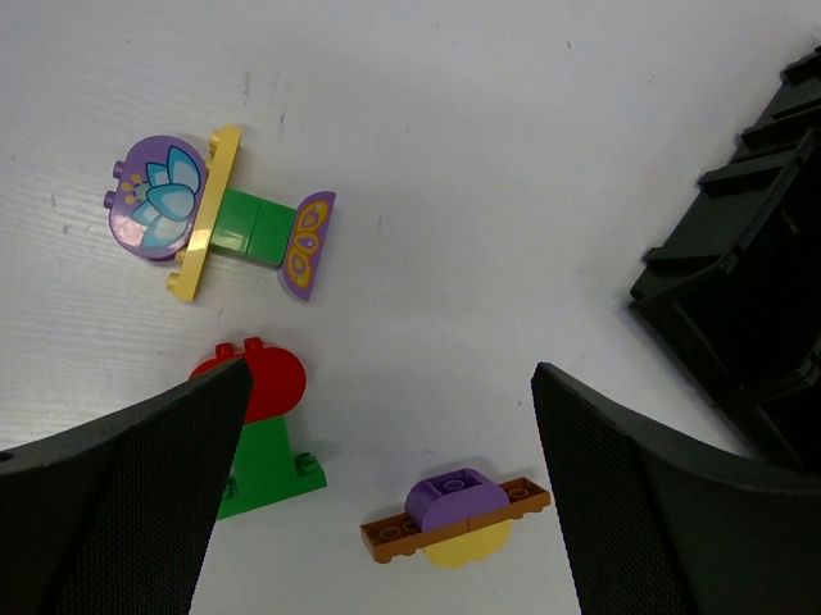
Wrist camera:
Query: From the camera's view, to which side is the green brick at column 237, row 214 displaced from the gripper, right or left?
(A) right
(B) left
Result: B
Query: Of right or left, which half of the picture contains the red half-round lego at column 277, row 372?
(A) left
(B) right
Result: A
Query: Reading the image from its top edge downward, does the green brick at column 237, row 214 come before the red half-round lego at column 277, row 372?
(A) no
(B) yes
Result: B
